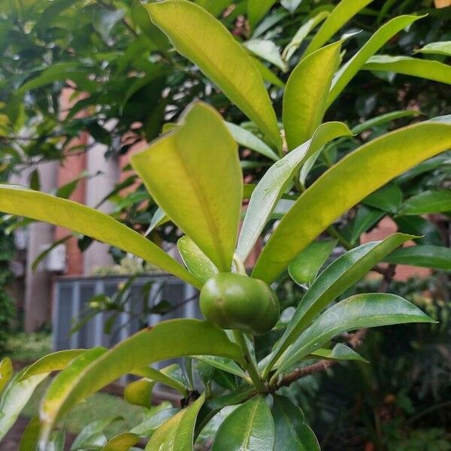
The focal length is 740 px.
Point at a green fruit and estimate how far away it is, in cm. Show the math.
Location: (240, 303)
Edges: (201, 292), (278, 315)
Apparent span = sqrt((278 - 201)^2 + (315 - 292)^2) = 80 px
Physical span ≈ 3.4 cm
Depth = focal length * physical span / apparent span = 740 * 3.4 / 80 = 31.4 cm
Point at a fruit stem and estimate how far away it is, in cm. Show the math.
Location: (249, 361)
Edges: (235, 329), (261, 392)
Apparent span = sqrt((261 - 235)^2 + (392 - 329)^2) = 68 px
Physical span ≈ 3.4 cm
Depth = focal length * physical span / apparent span = 740 * 3.4 / 68 = 37.0 cm
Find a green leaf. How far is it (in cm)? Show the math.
Location: (135, 358)
Edges: (42, 402), (222, 330)
Apparent span = sqrt((222 - 42)^2 + (402 - 330)^2) = 194 px
Physical span ≈ 7.6 cm
Depth = focal length * physical span / apparent span = 740 * 7.6 / 194 = 29.0 cm
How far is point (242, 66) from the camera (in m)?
0.399
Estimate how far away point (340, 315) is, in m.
0.374
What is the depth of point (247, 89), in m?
0.411
